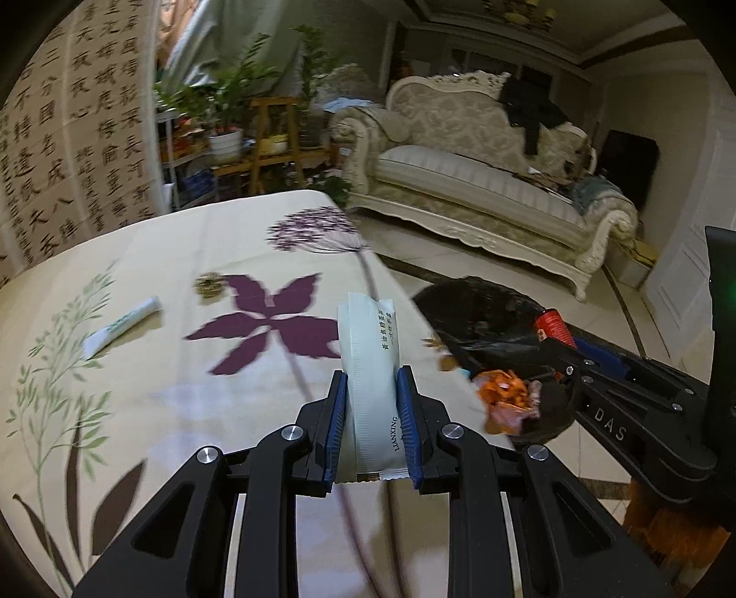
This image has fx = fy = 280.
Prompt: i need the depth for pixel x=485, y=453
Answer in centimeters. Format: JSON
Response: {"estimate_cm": 6.7}

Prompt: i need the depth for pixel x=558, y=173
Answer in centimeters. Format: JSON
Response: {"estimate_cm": 149.2}

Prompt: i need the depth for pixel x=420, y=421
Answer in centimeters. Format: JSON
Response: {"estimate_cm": 8.5}

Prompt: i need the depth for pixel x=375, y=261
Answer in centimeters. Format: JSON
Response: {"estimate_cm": 28.3}

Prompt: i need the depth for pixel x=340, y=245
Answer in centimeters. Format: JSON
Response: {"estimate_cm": 29.7}

